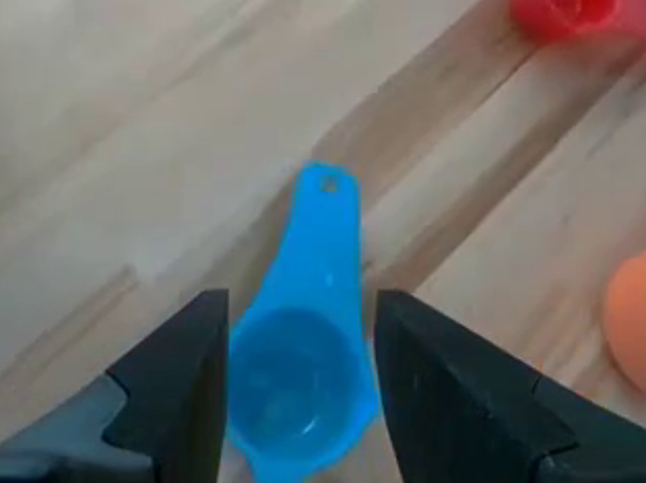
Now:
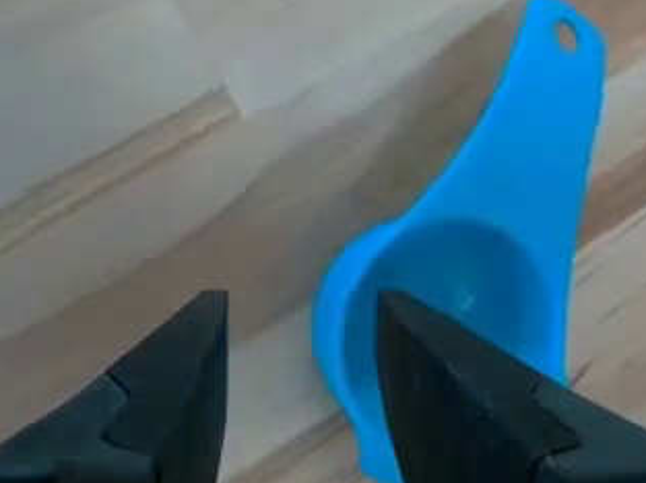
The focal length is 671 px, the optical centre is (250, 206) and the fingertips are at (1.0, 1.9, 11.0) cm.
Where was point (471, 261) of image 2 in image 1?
[295, 339]
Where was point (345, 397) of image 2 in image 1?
[243, 444]
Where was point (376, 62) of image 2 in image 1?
[221, 230]
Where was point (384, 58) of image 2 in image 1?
[226, 226]
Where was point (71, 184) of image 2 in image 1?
[44, 348]
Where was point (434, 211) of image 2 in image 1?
[261, 311]
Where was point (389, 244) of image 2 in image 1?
[238, 338]
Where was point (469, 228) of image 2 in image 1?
[287, 316]
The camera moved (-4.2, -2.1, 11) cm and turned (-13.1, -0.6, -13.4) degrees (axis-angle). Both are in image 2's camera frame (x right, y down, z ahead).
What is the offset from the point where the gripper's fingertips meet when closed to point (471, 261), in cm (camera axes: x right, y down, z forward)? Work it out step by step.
In image 1: (295, 339)
Lens distortion: small
Without the rotation = (295, 339) rotated by (13.1, 0.6, 13.4) degrees = (287, 193)
Disparity in x = 287 − 471 = -184 px
Pixels from centre = 287 − 250 = 37 px
Depth = (focal length × move right − pixels from centre × move ahead) / disparity = (671 × (-4.2) − 37 × 11) / (-184) = (-2818.2 − 407) / (-184) = -3225.2 / (-184) = 17.5 cm
Right of the camera = (x − centre x) × depth / focal length = (471 − 250) × 17.5 / 671 = 5.8 cm
Down from the camera = (y − centre y) × depth / focal length = (261 − 206) × 17.5 / 671 = 1.4 cm
Offset = (right, down, depth) − fingertips = (5.8, 1.4, 17.5) − (1.0, 1.9, 11.0) = (4.8, -0.5, 6.5) cm
If I closed now, would that point be between the fingertips? no
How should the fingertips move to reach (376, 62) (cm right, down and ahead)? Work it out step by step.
In image 1: (221, 230)
Lens distortion: small
Without the rotation = (221, 230) rotated by (13.1, 0.6, 13.4) degrees = (241, 70)
Disparity in x = 241 − 376 = -135 px
Pixels from centre = 241 − 250 = -9 px
Depth = (focal length × move right − pixels from centre × move ahead) / disparity = (671 × (-4.2) − (-9) × 11) / (-135) = (-2818.2 − (-99)) / (-135) = -2719.2 / (-135) = 20.1 cm
Right of the camera = (x − centre x) × depth / focal length = (376 − 250) × 20.1 / 671 = 3.8 cm
Down from the camera = (y − centre y) × depth / focal length = (62 − 206) × 20.1 / 671 = -4.3 cm
Offset = (right, down, depth) − fingertips = (3.8, -4.3, 20.1) − (1.0, 1.9, 11.0) = (2.8, -6.2, 9.1) cm
If I closed now, would that point be between the fingertips? no
